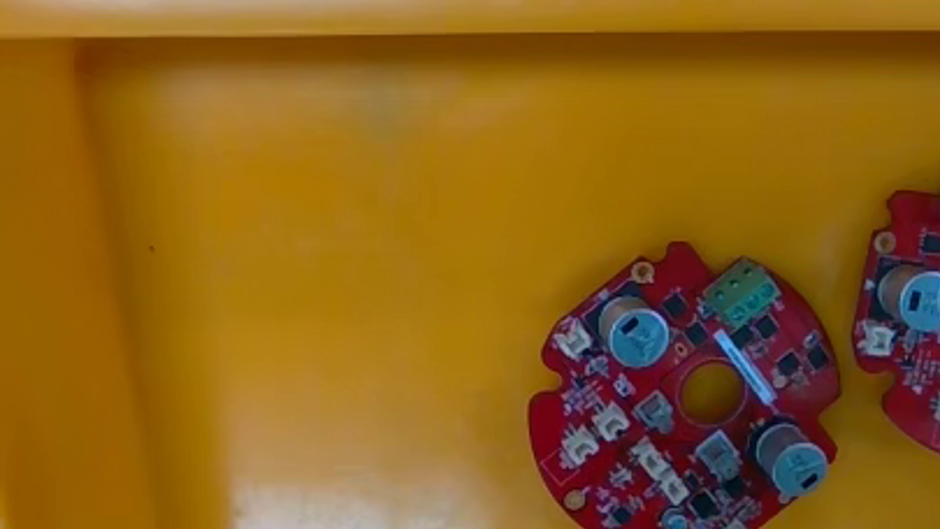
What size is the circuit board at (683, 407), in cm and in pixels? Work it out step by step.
Real span ≈ 9.2 cm
Edges: (567, 510), (804, 301)
Span in the image = √((804 - 567)² + (510 - 301)²) = 316 px
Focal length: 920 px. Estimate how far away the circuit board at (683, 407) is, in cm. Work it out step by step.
Depth = focal length · real span / span in the image = 920 · 9.2 / 316 = 26.8 cm
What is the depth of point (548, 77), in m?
0.24
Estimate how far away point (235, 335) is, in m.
0.26
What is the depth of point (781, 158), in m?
0.25
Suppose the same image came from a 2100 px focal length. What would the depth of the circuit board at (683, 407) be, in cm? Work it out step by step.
Depth = focal length · real span / span in the image = 2100 · 9.2 / 316 = 61.1 cm
